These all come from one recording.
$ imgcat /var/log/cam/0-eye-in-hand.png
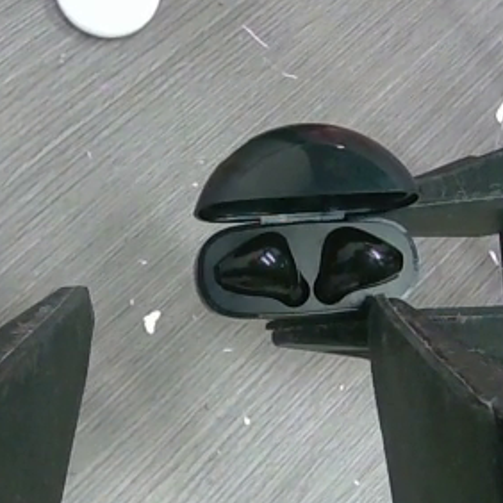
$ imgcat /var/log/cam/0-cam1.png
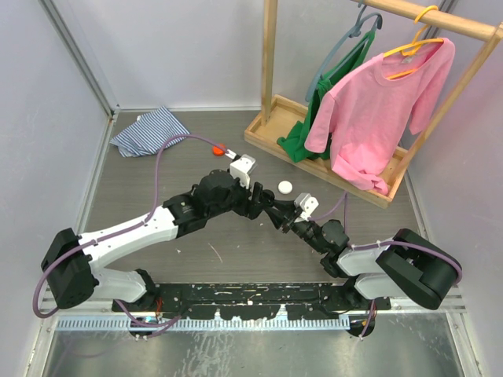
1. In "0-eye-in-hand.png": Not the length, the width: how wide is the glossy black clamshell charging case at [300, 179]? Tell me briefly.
It's about 4.0 cm across.
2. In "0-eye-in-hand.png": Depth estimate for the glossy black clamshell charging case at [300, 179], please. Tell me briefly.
About 13.6 cm.
